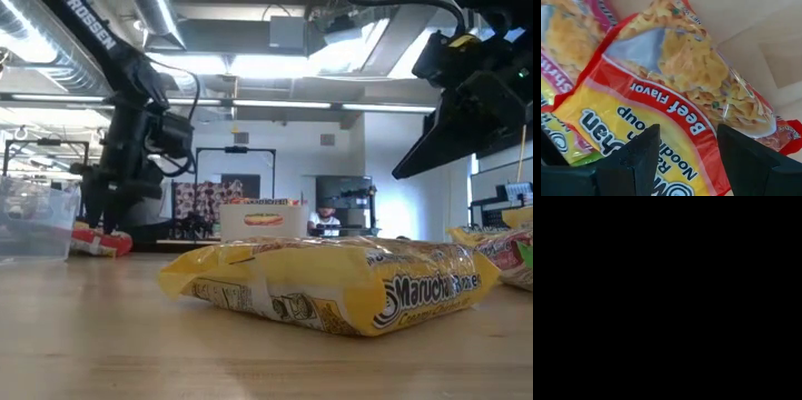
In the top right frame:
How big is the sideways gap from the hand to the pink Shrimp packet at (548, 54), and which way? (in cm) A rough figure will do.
10 centimeters left.
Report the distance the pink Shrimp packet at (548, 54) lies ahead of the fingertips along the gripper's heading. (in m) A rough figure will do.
0.04 meters.
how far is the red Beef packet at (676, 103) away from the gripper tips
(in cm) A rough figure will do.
2 centimeters.
